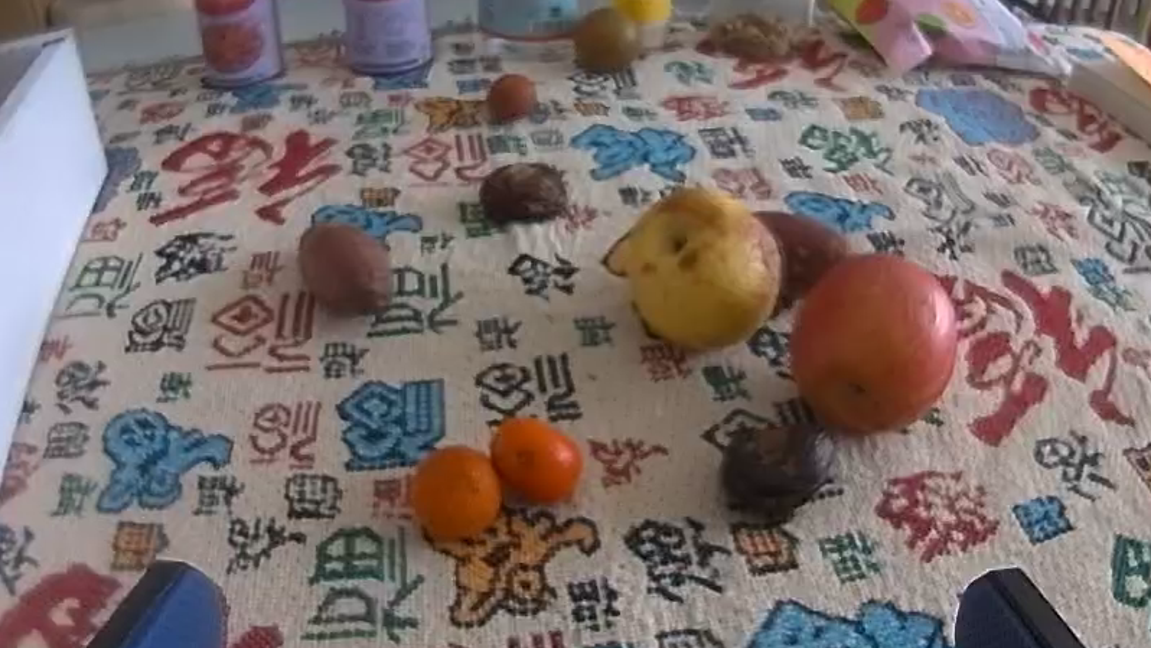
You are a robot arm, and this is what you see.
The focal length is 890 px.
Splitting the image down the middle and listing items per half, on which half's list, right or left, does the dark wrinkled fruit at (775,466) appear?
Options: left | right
right
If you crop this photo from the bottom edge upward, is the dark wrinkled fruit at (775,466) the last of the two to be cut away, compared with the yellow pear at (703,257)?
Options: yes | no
no
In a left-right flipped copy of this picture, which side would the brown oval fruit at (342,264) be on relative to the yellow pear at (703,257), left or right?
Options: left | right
right
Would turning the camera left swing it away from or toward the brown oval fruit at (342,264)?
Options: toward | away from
toward
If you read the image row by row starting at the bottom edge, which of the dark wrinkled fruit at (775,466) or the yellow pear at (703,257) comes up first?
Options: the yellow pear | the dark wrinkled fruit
the dark wrinkled fruit
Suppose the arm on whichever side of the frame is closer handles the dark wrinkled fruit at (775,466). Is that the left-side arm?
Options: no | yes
no
